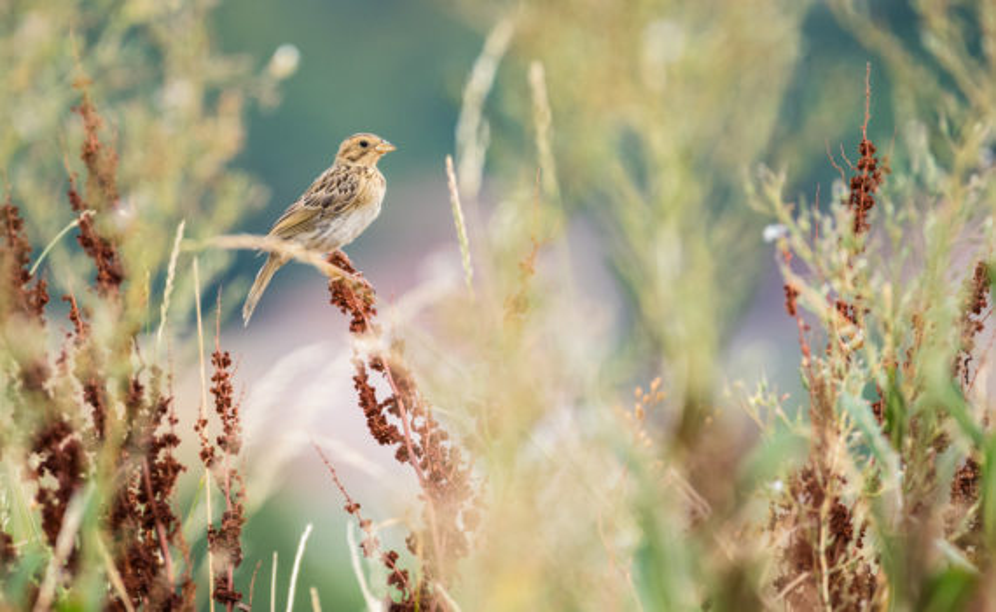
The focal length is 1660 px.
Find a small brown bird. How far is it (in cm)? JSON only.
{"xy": [331, 207], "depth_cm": 100.0}
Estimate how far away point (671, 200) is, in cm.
52.3
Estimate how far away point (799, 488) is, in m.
0.642
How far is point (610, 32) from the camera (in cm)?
58.0
